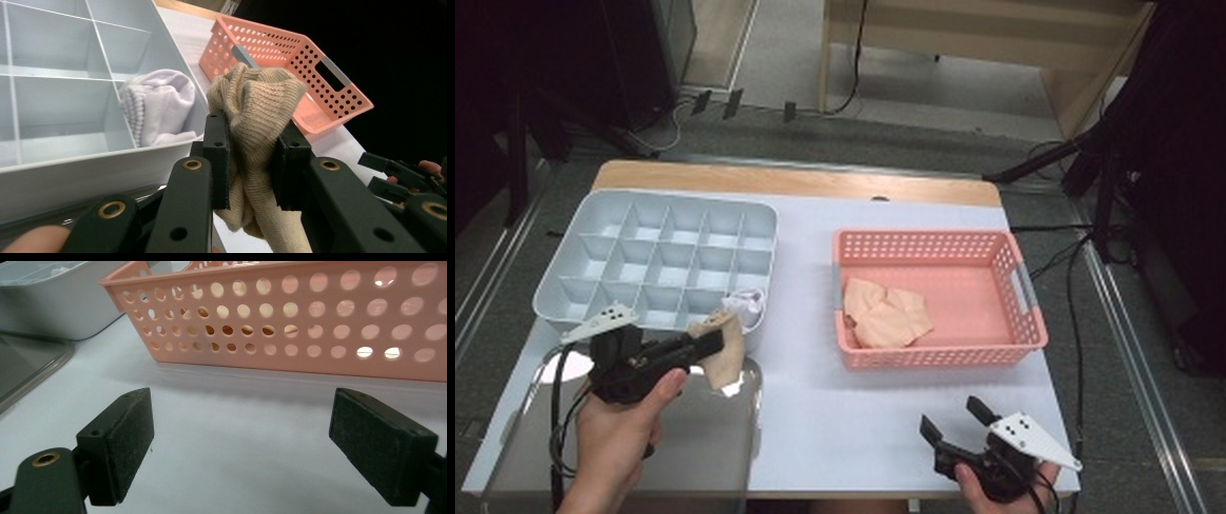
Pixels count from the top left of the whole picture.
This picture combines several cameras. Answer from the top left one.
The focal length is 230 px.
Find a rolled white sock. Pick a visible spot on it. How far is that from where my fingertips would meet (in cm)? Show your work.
Where the fingertips would meet: at (243, 130), depth ~ 11.2 cm
Rolled white sock: at (156, 111), depth ~ 17.5 cm
Forward = object depth - fingertip depth = 17.5 - 11.2 = 6.3 cm
Right of the fingertips ~ -6.1 cm
Down from the fingertips ~ -1.4 cm
Distance = sqrt(forward**2 + right**2 + down**2) = sqrt(6.3**2 + (-6.1)**2 + (-1.4)**2) = 8.9 cm
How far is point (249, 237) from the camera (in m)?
0.23
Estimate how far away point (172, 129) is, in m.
0.20
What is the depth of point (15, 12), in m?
0.18
